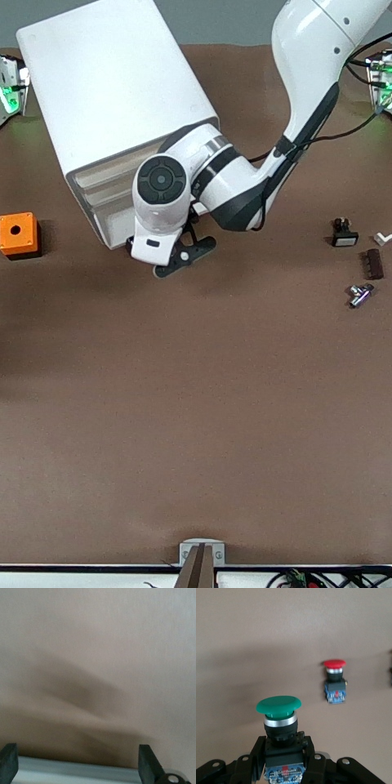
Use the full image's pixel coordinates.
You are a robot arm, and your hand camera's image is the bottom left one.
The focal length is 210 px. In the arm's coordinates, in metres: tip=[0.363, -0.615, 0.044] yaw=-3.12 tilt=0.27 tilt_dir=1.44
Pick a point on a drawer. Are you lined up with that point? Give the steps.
Drawer: pixel (79, 774)
Spot straight below the gripper: (83, 719)
Offset right in the picture ≈ -0.004 m
Offset up in the picture ≈ -0.056 m
Picture right, in the arm's axes = (cos(yaw), sin(yaw)) = (cos(-3.12), sin(-3.12)) = (-1.000, -0.022)
Picture up, in the arm's axes = (-sin(yaw), cos(yaw)) = (0.022, -1.000)
Move = offset right × picture right + offset up × picture up = -0.004 × (-1.000, -0.022) + (-0.056) × (0.022, -1.000) = (0.003, 0.056) m
New position = tip + move = (0.363, -0.615) + (0.003, 0.056) = (0.366, -0.559) m
Distance to move = √(0.003² + 0.056²) = 0.056 m
Lined up (within 0.02 m)? 0.056 ≥ 0.02, so no
